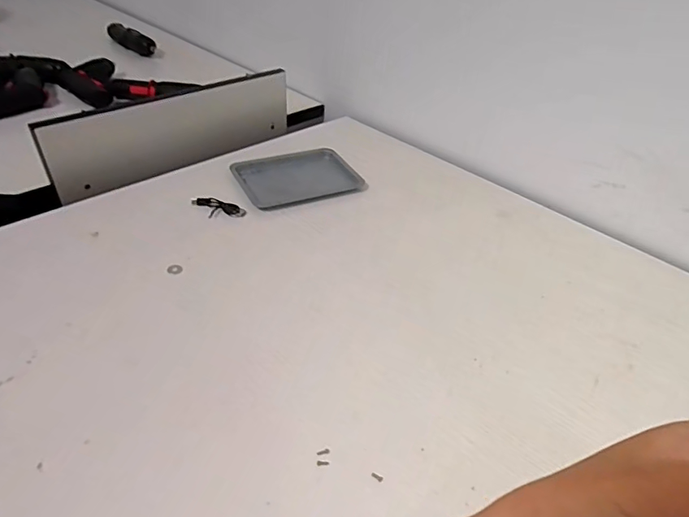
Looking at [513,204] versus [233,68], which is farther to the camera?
[233,68]

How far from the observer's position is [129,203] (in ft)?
2.089

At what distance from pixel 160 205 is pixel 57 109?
39.0 centimetres

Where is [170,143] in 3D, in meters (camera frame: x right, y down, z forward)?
(-0.271, -0.181, 0.789)

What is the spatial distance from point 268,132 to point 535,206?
18.75 inches

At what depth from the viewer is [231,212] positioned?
2.100 ft

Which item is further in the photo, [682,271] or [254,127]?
[254,127]

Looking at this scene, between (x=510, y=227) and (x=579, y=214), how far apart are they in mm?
106

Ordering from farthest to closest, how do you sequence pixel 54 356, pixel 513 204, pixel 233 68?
pixel 233 68, pixel 513 204, pixel 54 356

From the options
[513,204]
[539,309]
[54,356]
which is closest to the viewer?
[54,356]

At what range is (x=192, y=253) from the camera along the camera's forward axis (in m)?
0.585

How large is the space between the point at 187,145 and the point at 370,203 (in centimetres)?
33.6

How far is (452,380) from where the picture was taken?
0.450m

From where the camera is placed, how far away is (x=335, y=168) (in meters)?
0.734

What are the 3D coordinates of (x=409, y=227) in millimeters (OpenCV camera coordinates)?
(87, -41, 637)

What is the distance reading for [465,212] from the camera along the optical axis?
66.5cm

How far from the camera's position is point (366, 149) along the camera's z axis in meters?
0.790

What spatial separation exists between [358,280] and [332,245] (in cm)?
7.2

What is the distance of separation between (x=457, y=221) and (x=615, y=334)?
0.238m

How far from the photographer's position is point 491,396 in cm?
44.3

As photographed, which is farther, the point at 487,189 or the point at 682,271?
the point at 487,189

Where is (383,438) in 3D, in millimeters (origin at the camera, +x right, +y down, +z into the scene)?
(33, 150, 405)

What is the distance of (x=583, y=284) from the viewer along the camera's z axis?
1.856ft
